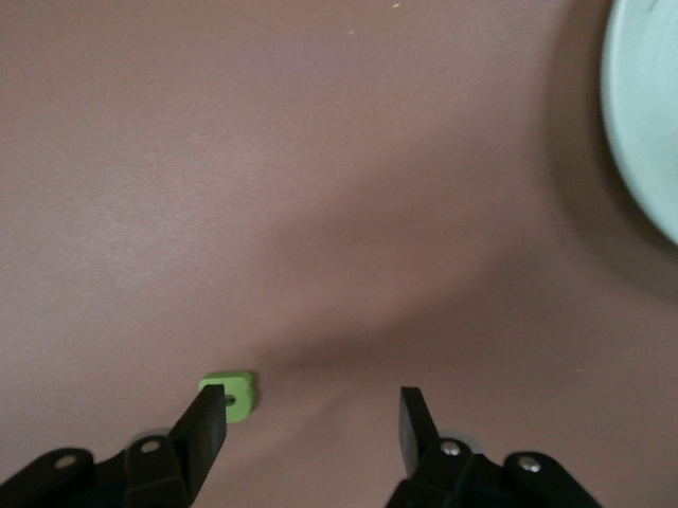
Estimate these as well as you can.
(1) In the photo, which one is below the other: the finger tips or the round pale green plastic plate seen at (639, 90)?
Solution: the finger tips
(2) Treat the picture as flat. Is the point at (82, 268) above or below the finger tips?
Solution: above
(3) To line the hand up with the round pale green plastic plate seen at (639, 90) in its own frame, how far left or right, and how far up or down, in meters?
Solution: 0.147 m to the right, 0.132 m up
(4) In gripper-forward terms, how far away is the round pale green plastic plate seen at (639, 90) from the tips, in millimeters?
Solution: ~36 mm
